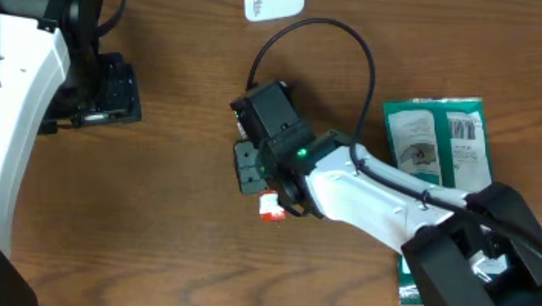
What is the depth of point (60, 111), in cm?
70.0
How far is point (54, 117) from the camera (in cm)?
69.8
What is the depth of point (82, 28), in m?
0.560
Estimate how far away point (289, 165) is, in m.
0.688
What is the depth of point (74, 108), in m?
0.689
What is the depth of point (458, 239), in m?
0.522
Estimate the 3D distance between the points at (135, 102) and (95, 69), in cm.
7.1
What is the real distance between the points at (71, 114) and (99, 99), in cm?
3.1
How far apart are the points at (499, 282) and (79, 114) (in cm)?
41.8
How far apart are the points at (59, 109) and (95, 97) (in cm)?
4.1
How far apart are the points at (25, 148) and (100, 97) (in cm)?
20.2
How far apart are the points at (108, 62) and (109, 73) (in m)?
0.012
